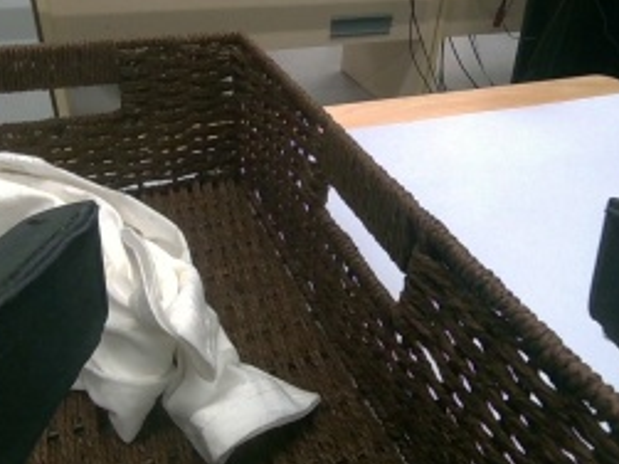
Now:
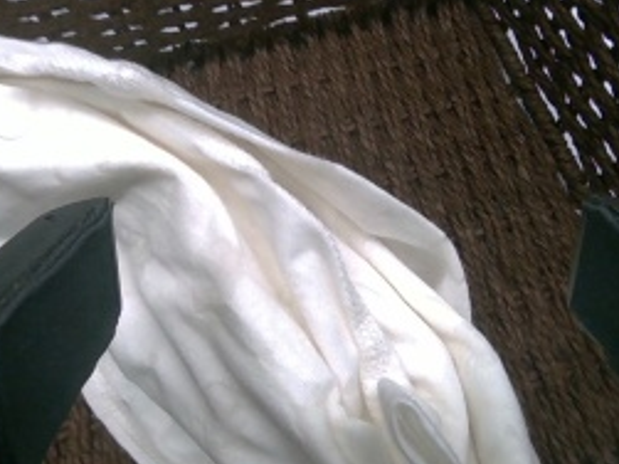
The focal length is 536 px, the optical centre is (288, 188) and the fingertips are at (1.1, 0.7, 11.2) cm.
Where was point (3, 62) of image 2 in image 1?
out of view
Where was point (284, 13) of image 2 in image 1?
[130, 182]
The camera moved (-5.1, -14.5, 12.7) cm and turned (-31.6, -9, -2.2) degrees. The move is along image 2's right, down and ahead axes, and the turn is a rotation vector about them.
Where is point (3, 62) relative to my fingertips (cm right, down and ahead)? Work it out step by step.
Same point in image 1: out of view, so can't triangulate
Depth by eye: about 12.9 cm
Right of the camera = (x - centre x) * depth / focal length = (3 - 288) * 12.9 / 536 = -6.9 cm
Down from the camera = (y - centre y) * depth / focal length = (62 - 188) * 12.9 / 536 = -3.0 cm
Offset = (right, down, depth) - fingertips = (-6.9, -3.0, 12.9) - (1.1, 0.7, 11.2) = (-8.0, -3.7, 1.7) cm
Would closing now pinch that exact spot? no
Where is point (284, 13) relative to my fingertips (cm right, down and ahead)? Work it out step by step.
Same point in image 1: (130, 182)
Lens distortion: small
With the camera's turn undone = (130, 182) rotated by (31.6, 9, 2.2) degrees = (207, -150)
Disparity in y = -150 - 13 = -163 px
Pixels from centre = -150 - 188 = -338 px
Depth = (focal length * move down - pixels from centre * move ahead) / disparity = (536 * (-14.5) - (-338) * 12.7) / (-163) = (-7772 - (-4292.6)) / (-163) = -3479.4 / (-163) = 21.3 cm
Right of the camera = (x - centre x) * depth / focal length = (284 - 288) * 21.3 / 536 = -0.2 cm
Down from the camera = (y - centre y) * depth / focal length = (13 - 188) * 21.3 / 536 = -7.0 cm
Offset = (right, down, depth) - fingertips = (-0.2, -7.0, 21.3) - (1.1, 0.7, 11.2) = (-1.3, -7.7, 10.1) cm
Would closing now pinch that exact spot? no
